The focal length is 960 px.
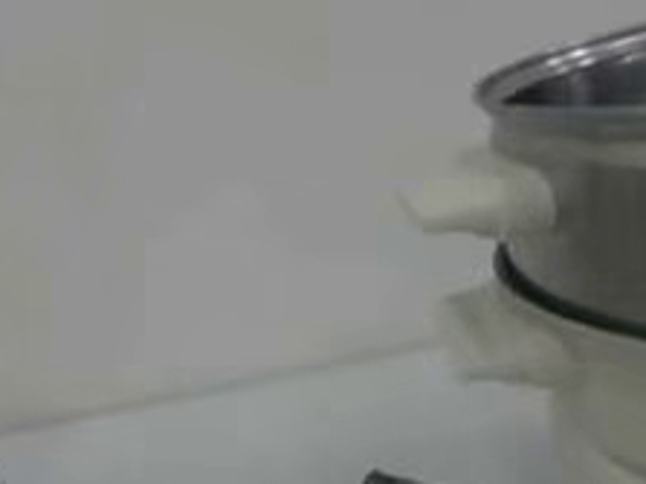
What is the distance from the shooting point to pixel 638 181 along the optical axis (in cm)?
30.6

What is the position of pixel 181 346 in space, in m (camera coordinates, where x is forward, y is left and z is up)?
(0.716, 0.109, -0.079)

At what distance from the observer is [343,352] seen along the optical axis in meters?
0.726

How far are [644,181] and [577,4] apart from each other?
1.354 ft

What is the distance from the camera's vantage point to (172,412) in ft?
2.263

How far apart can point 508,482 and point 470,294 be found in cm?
15.6

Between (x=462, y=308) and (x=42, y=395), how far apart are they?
0.415m

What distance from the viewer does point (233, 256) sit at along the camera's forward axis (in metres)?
0.704

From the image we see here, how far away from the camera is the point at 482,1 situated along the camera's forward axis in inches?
26.74

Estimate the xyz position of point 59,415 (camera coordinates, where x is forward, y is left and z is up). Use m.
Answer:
(0.718, 0.205, -0.135)

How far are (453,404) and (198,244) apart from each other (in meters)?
0.212

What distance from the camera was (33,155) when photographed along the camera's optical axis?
674 millimetres

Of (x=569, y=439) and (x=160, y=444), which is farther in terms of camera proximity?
(x=160, y=444)

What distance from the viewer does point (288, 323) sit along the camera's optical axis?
71.8 centimetres

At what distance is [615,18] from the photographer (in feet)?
2.262

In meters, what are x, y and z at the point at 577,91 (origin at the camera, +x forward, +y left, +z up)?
(0.455, -0.111, 0.067)

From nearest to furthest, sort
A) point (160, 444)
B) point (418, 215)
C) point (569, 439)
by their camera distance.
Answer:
point (418, 215), point (569, 439), point (160, 444)

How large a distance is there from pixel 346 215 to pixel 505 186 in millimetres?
361

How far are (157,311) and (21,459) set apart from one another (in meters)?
0.147

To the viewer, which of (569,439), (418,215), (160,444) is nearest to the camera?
(418,215)

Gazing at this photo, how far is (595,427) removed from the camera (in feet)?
1.193

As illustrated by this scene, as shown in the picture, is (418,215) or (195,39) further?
(195,39)
